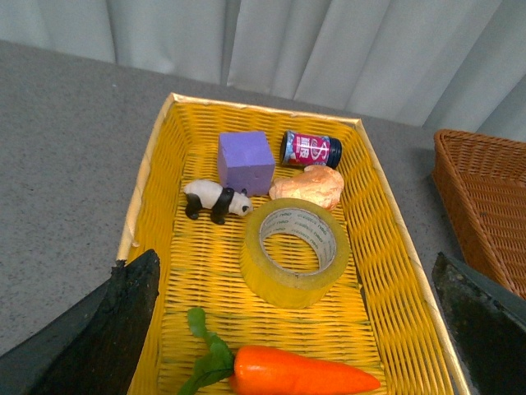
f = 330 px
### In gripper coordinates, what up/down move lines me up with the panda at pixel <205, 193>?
You'd move 106 millimeters down.

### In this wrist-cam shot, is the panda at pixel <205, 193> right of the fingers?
No.

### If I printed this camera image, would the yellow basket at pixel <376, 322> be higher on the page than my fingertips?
No.

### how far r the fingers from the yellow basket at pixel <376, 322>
Something like 282 millimeters.

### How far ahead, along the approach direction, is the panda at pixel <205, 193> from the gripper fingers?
240 millimeters more.

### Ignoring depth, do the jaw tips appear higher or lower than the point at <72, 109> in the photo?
In the photo, the jaw tips appear lower than the point at <72, 109>.

